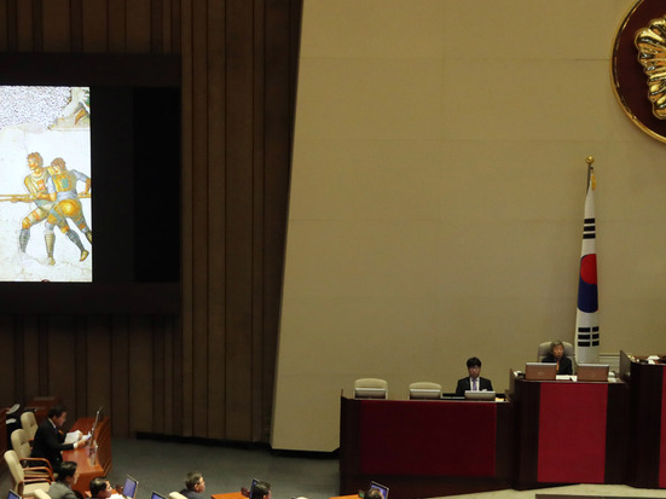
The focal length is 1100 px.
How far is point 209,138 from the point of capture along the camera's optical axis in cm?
1389

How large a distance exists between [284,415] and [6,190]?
14.3 feet

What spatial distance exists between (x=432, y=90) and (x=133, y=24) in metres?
3.86

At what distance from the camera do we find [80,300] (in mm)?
13431

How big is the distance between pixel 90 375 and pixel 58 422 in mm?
3329

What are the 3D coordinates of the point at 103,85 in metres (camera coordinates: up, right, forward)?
(1.99, -2.79, 13.38)

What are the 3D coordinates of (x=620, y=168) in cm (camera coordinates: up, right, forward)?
(94, 335, 1294)

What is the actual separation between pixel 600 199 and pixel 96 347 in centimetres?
653

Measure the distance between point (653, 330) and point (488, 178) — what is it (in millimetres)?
2657

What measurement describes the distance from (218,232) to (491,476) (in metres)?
4.79

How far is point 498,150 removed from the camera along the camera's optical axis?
1303 cm

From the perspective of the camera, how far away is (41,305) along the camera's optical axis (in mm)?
13434

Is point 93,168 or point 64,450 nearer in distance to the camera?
point 64,450

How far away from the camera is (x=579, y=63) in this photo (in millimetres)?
12867

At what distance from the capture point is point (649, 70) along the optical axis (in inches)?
502

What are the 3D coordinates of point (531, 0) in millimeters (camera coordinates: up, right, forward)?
(2870, 2285, 12864)

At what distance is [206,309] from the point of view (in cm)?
1410

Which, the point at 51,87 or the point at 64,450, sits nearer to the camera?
the point at 64,450

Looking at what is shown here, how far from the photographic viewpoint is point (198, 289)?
1405cm

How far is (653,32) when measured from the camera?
12700 millimetres
